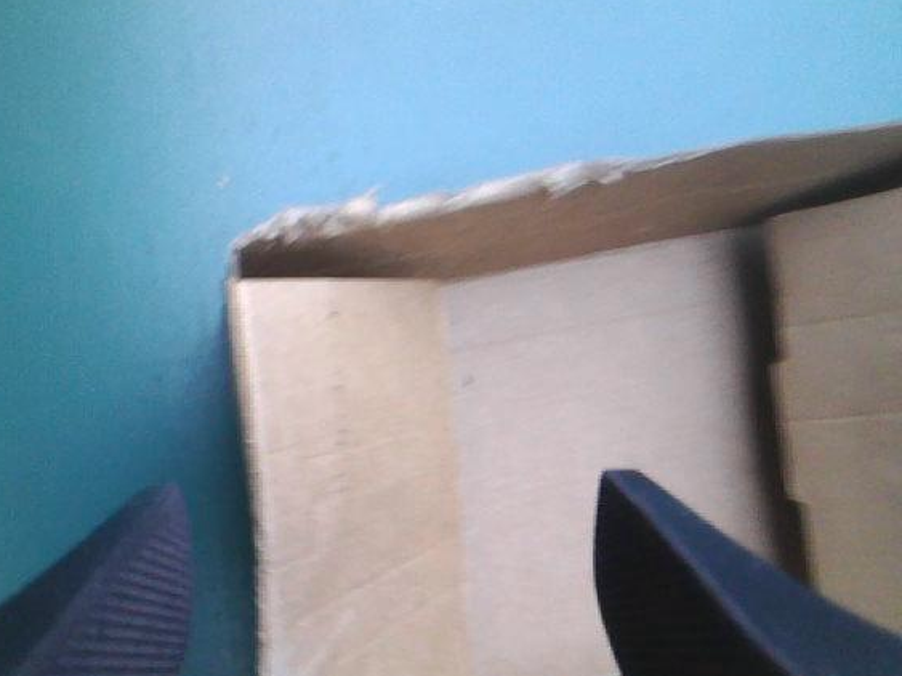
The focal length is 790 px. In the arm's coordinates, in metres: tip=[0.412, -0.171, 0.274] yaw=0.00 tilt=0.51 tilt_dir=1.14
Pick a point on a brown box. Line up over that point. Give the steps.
Brown box: pixel (447, 574)
Going straight down, the gripper lands at: (309, 479)
Error right in the image ≈ 0.054 m
Error up in the image ≈ -0.039 m
Image right, in the arm's axes = (cos(yaw), sin(yaw)) = (cos(0.00), sin(0.00)) = (1.000, 0.000)
Image up, in the arm's axes = (-sin(yaw), cos(yaw)) = (0.000, 1.000)
Move = error right × image right + error up × image up = 0.054 × (1.000, 0.000) + (-0.039) × (0.000, 1.000) = (0.054, -0.039) m
New position = tip + move = (0.412, -0.171) + (0.054, -0.039) = (0.466, -0.210) m
Distance to move = √(0.054² + (-0.039)²) = 0.067 m
Already lined up (within 0.02 m)? 0.067 ≥ 0.02, so no
